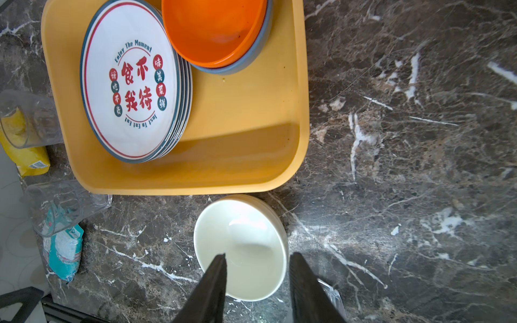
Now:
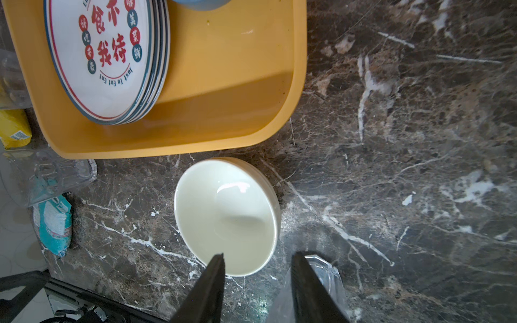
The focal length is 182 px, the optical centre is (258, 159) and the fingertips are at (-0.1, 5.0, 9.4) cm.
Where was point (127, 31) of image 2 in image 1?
[153, 85]
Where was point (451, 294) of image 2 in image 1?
[437, 313]
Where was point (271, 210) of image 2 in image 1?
[280, 240]
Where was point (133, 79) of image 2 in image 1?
[159, 124]
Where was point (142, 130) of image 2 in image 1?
[163, 168]
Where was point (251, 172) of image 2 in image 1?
[260, 208]
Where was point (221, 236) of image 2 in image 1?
[233, 263]
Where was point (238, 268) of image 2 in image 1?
[249, 293]
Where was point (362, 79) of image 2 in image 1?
[353, 131]
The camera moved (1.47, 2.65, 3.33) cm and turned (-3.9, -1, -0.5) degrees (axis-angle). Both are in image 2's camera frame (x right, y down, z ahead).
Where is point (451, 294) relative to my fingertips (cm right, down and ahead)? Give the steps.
Same point in image 1: (437, 313)
Lens distortion: small
Without the rotation = (437, 313) rotated by (3.9, 1, 0.5) degrees = (432, 297)
Parallax in x = 432 - 451 = -19 px
Pixels from centre = 432 - 258 = 174 px
Depth = (focal length * move right - pixels from centre * move ahead) / parallax = (182 * 1.47 - 174 * 3.33) / (-19) = (267.54 - 579.42) / (-19) = -311.88 / (-19) = 16.4 cm
Right of the camera: about 17.6 cm
Down from the camera: about 11.4 cm
From the fingertips = (right, down, depth) - fingertips = (17.6, 11.4, 16.4) - (-0.1, 5.0, 9.4) = (17.7, 6.4, 7.0) cm
Between the fingers? no
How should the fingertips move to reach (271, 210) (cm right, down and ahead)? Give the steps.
Same point in image 1: (280, 240)
Lens distortion: small, but non-square pixels can throw off triangulation
Depth by eye: about 15.3 cm
Right of the camera: about 1.1 cm
Down from the camera: about 4.0 cm
From the fingertips = (right, down, depth) - fingertips = (1.1, 4.0, 15.3) - (-0.1, 5.0, 9.4) = (1.2, -1.0, 5.9) cm
Between the fingers? no
